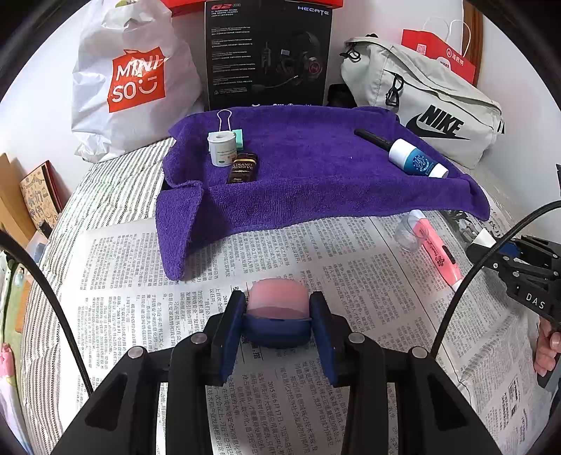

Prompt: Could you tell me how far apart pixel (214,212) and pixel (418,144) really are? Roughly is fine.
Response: approximately 302 mm

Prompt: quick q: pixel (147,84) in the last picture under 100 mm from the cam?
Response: no

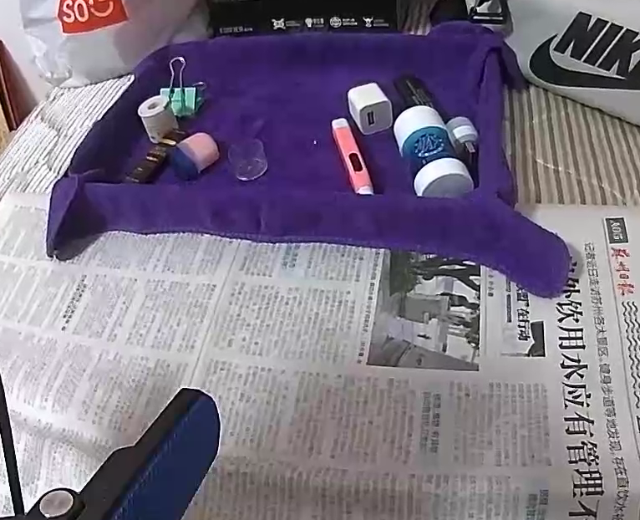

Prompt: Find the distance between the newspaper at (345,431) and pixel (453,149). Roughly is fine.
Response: approximately 188 mm

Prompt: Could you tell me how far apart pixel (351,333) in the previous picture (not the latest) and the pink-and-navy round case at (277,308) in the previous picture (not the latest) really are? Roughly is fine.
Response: approximately 40 mm

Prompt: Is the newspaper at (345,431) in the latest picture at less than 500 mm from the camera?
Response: yes

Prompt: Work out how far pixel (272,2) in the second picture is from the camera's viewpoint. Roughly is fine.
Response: approximately 491 mm

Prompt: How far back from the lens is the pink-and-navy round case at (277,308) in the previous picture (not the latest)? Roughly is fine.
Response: approximately 105 mm

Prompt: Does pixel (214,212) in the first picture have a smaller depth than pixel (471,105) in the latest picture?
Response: yes

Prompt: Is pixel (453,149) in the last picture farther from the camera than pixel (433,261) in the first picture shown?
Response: yes

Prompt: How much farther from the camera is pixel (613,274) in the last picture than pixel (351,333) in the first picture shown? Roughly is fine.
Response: 190 mm

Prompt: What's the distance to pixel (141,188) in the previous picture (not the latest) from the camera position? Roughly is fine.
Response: approximately 201 mm

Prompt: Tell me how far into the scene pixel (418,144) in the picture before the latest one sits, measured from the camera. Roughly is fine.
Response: approximately 246 mm

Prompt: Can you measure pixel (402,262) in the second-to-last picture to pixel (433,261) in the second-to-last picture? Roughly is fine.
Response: approximately 33 mm

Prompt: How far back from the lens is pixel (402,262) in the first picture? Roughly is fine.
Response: approximately 147 mm

